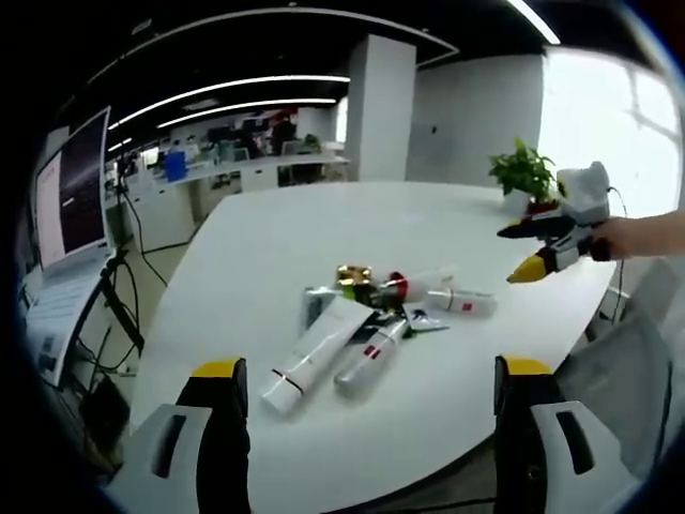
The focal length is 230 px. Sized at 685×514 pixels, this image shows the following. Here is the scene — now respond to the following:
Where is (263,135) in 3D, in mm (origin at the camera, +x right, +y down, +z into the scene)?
(-2069, -2643, 3793)

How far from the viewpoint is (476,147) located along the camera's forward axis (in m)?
2.324

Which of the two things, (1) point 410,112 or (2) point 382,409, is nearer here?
(2) point 382,409

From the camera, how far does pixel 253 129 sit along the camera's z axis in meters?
3.682

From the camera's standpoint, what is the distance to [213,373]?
7.5 centimetres

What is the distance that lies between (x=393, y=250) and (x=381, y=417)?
14.60 inches

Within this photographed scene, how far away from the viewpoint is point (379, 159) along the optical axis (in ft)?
8.872

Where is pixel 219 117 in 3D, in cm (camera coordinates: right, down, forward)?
(-333.5, -338.7, 361.3)

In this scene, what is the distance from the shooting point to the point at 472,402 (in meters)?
0.204

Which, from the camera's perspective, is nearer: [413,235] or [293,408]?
[293,408]

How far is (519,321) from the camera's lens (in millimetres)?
317

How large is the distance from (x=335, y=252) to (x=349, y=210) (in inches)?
11.57

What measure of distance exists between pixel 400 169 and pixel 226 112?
4.424 meters

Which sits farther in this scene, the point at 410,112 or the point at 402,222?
the point at 410,112

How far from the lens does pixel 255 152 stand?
342.4 centimetres

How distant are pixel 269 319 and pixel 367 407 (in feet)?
0.616

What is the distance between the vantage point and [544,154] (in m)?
1.582

